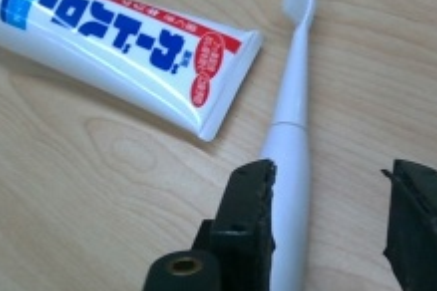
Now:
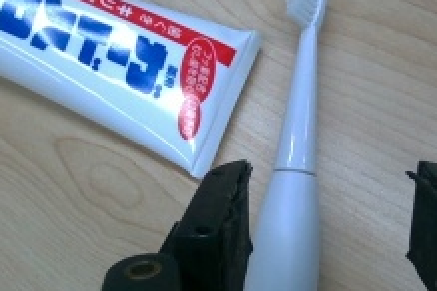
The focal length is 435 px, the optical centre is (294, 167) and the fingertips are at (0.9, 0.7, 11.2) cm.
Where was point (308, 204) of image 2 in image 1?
[301, 153]
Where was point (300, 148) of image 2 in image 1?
[294, 107]
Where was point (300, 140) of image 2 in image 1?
[293, 101]
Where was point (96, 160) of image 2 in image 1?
[119, 135]
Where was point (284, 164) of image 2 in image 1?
[279, 118]
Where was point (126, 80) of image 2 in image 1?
[150, 61]
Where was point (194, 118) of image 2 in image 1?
[204, 90]
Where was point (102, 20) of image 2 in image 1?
[134, 18]
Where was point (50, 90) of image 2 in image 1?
[86, 73]
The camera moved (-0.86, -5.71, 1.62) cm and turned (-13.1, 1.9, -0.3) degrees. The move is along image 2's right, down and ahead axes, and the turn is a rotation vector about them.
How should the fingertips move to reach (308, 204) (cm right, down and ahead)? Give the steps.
Match in image 1: (301, 153)
Lens distortion: small
Without the rotation = (301, 153) rotated by (13.1, -1.9, 0.3) degrees = (287, 51)
Disparity in y = 51 − 204 = -153 px
Pixels from centre = 51 − 167 = -116 px
Depth = (focal length × move down − pixels from centre × move ahead) / disparity = (435 × (-5.71) − (-116) × 1.62) / (-153) = (-2483.85 − (-187.92)) / (-153) = -2295.93 / (-153) = 15.0 cm
Right of the camera = (x − centre x) × depth / focal length = (308 − 294) × 15.0 / 435 = 0.5 cm
Down from the camera = (y − centre y) × depth / focal length = (204 − 167) × 15.0 / 435 = 1.3 cm
From the fingertips = (right, down, depth) − fingertips = (0.5, 1.3, 15.0) − (0.9, 0.7, 11.2) = (-0.4, 0.6, 3.8) cm
Between the fingers? no
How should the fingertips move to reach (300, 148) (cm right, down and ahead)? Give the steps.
Match in image 1: (294, 107)
Lens distortion: small
Without the rotation = (294, 107) rotated by (13.1, -1.9, 0.3) degrees = (280, 0)
Disparity in y = 0 − 148 = -148 px
Pixels from centre = 0 − 167 = -167 px
Depth = (focal length × move down − pixels from centre × move ahead) / disparity = (435 × (-5.71) − (-167) × 1.62) / (-148) = (-2483.85 − (-270.54)) / (-148) = -2213.31 / (-148) = 15.0 cm
Right of the camera = (x − centre x) × depth / focal length = (300 − 294) × 15.0 / 435 = 0.2 cm
Down from the camera = (y − centre y) × depth / focal length = (148 − 167) × 15.0 / 435 = -0.7 cm
From the fingertips = (right, down, depth) − fingertips = (0.2, -0.7, 15.0) − (0.9, 0.7, 11.2) = (-0.7, -1.4, 3.8) cm
Between the fingers? no
